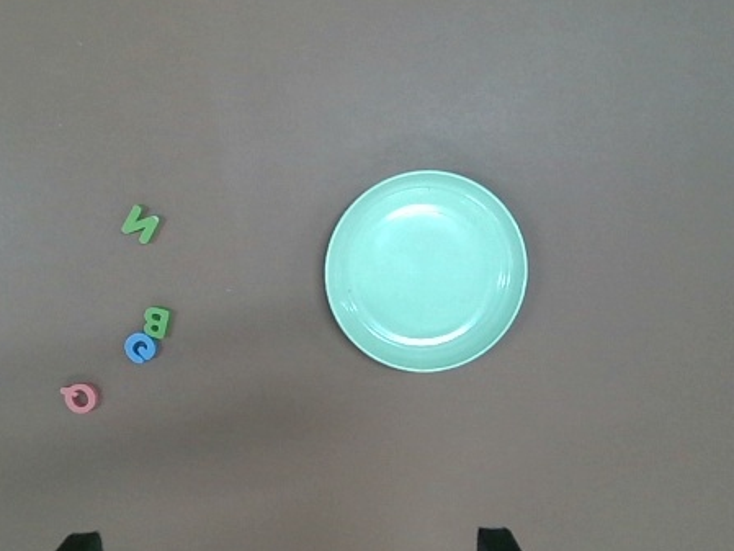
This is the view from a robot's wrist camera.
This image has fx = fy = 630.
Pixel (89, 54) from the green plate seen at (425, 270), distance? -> 394 millimeters.
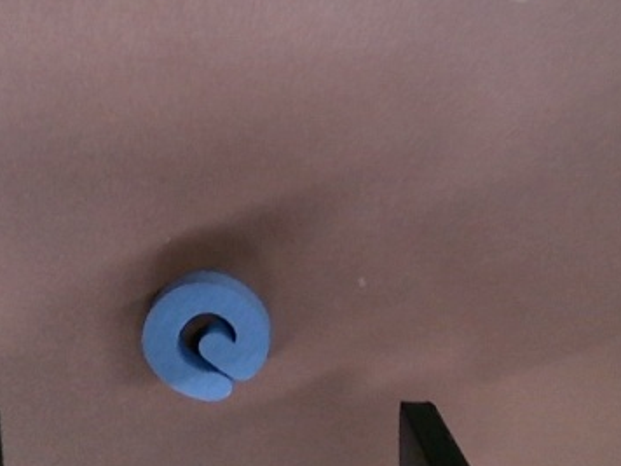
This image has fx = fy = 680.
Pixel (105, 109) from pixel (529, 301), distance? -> 117 millimeters.
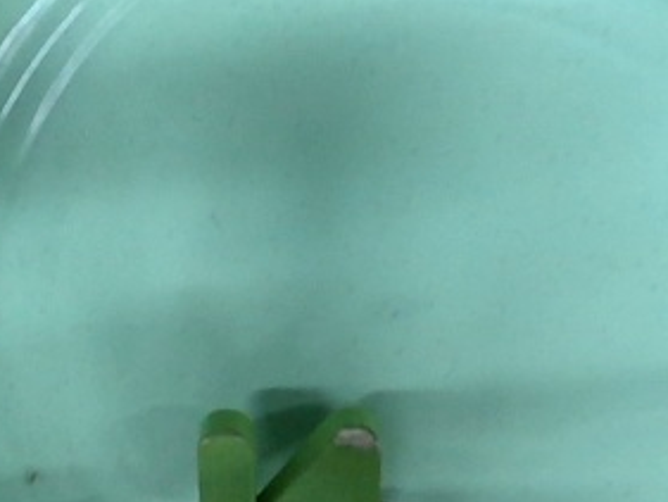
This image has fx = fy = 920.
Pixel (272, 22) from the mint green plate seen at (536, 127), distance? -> 43 millimeters.
